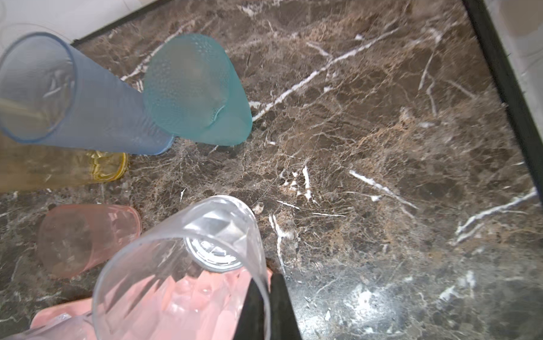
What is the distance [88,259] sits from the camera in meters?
0.21

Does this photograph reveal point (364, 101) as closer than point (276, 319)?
No

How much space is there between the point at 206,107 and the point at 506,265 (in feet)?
1.14

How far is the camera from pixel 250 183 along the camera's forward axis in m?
0.27

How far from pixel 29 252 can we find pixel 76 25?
352 millimetres

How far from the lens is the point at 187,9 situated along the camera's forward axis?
0.30 m

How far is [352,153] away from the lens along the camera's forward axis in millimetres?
254

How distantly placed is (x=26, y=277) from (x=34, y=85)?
0.33 m

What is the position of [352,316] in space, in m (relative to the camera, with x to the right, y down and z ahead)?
(0.096, 0.164, 0.244)

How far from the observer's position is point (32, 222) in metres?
0.32

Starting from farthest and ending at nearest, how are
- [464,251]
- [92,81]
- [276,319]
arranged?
[464,251] > [92,81] > [276,319]

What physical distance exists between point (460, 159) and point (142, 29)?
18.13 inches

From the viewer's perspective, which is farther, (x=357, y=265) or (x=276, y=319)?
(x=357, y=265)

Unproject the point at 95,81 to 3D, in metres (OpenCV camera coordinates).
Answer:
(-0.145, -0.068, 0.164)

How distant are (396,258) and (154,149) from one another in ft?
1.07

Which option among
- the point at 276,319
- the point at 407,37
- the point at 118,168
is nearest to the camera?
the point at 276,319

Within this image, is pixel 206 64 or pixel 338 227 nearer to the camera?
pixel 206 64

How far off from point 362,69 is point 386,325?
290mm

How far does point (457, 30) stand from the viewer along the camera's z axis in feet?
0.80

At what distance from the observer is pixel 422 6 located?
252mm

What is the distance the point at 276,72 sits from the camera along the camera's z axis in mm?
272

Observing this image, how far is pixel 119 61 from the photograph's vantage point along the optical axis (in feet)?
1.01

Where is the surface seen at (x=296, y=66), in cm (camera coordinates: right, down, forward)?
(3.2, -12.8, 26.9)
